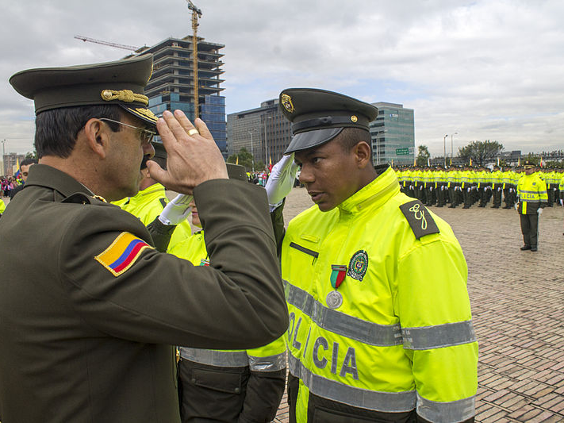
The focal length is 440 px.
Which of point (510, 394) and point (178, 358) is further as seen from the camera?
point (510, 394)

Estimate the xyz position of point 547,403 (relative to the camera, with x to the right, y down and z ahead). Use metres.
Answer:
(2.42, 1.75, 3.94)

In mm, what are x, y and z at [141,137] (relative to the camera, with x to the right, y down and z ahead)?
(-485, -255, 1519)

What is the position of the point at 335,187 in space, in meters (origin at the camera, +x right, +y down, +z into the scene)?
(0.28, -0.12, 2.27)

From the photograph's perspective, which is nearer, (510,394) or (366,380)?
(366,380)

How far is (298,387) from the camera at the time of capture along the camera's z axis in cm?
229

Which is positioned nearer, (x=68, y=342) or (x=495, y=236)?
(x=68, y=342)

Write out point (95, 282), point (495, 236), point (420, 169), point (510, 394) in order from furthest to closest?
point (420, 169)
point (495, 236)
point (510, 394)
point (95, 282)

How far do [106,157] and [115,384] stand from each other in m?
0.69

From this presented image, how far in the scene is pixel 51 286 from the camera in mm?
1085

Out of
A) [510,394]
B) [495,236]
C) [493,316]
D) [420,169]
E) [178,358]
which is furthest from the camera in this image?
[420,169]

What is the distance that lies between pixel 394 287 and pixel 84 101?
1.43 meters

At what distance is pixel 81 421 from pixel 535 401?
4.19 m

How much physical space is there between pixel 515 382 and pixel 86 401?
4468mm

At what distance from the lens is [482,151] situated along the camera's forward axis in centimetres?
7149

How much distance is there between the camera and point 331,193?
2279 millimetres

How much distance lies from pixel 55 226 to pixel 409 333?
1.41 meters

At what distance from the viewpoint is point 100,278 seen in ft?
3.46

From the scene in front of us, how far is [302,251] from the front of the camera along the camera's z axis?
245 centimetres

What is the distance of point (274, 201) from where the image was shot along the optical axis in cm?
268

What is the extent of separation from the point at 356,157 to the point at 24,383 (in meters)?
1.75

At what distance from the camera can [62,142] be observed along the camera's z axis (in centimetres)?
139

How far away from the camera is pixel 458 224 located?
16.1m
